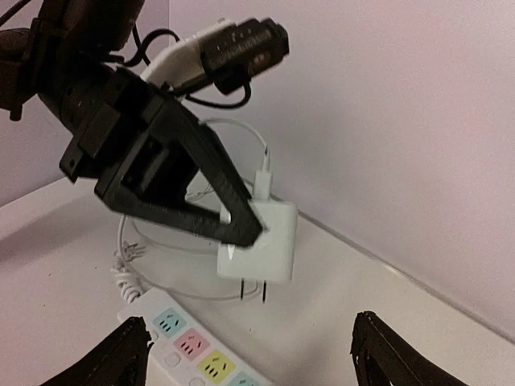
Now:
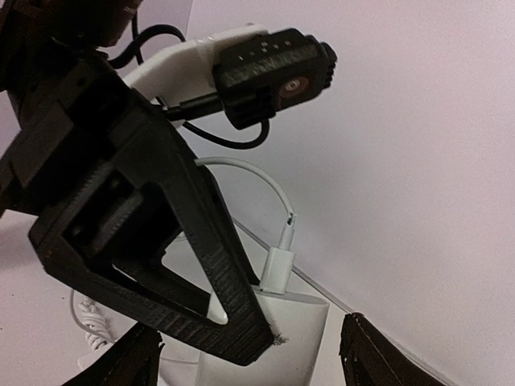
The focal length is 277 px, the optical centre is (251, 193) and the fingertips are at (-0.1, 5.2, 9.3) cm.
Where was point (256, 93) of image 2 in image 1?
[233, 70]
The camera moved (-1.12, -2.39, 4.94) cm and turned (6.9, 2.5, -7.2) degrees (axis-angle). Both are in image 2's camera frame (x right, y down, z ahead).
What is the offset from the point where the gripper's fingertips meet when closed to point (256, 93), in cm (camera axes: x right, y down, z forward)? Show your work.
Same point in image 1: (233, 70)
Lens distortion: small
Corrected for the turn = (233, 70) rotated by (-6.9, -2.5, 7.2) degrees = (235, 106)
Parallax in x = 235 − 256 = -21 px
Pixels from centre = 235 − 251 = -16 px
Depth = (focal length × move right − pixels from centre × move ahead) ÷ parallax = (277 × (-1.12) − (-16) × 4.94) ÷ (-21) = (-310.24 − (-79.04)) ÷ (-21) = -231.2 ÷ (-21) = 11.0 cm
Right of the camera ≈ 0.2 cm
Down from the camera ≈ -4.2 cm
From the fingertips = (right, down, depth) − fingertips = (0.2, -4.2, 11.0) − (-0.1, 5.2, 9.3) = (0.3, -9.4, 1.7) cm
Between the fingers? no
